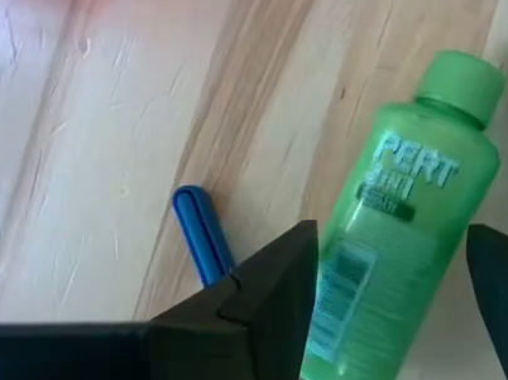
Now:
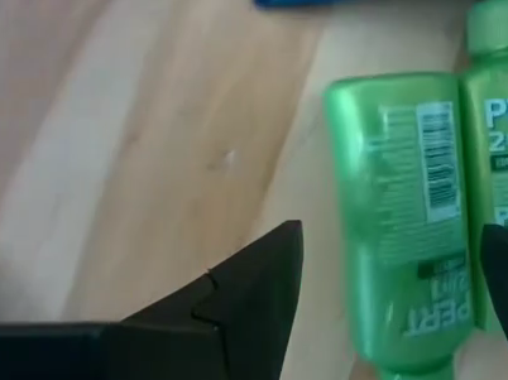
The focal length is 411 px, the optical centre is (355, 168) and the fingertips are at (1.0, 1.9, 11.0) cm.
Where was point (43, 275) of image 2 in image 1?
[277, 209]
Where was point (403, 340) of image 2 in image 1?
out of view
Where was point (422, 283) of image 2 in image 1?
out of view
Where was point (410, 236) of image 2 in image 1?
out of view
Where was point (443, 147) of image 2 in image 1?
out of view
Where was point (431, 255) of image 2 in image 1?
out of view
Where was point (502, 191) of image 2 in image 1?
out of view
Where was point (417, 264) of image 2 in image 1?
out of view
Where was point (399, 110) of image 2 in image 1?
out of view
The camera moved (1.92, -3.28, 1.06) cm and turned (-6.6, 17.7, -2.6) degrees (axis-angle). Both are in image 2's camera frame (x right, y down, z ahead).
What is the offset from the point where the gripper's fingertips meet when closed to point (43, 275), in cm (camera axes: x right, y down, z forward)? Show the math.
Match in image 1: (277, 209)
Lens distortion: small
With the camera's turn undone = (277, 209) rotated by (6.6, -17.7, 2.6) degrees = (132, 156)
Parallax in y = 156 - 275 = -119 px
Pixels from centre = 156 - 168 = -12 px
Depth = (focal length * move down - pixels from centre * move ahead) / parallax = (411 * (-3.28) - (-12) * 1.06) / (-119) = (-1348.08 - (-12.72)) / (-119) = -1335.36 / (-119) = 11.2 cm
Right of the camera = (x - centre x) * depth / focal length = (43 - 355) * 11.2 / 411 = -8.5 cm
Down from the camera = (y - centre y) * depth / focal length = (275 - 168) * 11.2 / 411 = 2.9 cm
From the fingertips = (right, down, depth) - fingertips = (-8.5, 2.9, 11.2) - (1.0, 1.9, 11.0) = (-9.5, 1.0, 0.2) cm
Would the fingertips close on that exact spot? no
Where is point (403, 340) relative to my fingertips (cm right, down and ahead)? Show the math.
Match in image 1: out of view, so can't triangulate
Estimated depth: about 10.8 cm
Right of the camera = (x - centre x) * depth / focal length = (403 - 355) * 10.8 / 411 = 1.3 cm
Down from the camera = (y - centre y) * depth / focal length = (340 - 168) * 10.8 / 411 = 4.5 cm
From the fingertips = (right, down, depth) - fingertips = (1.3, 4.5, 10.8) - (1.0, 1.9, 11.0) = (0.3, 2.6, -0.2) cm
Would the fingertips close on that exact spot? no
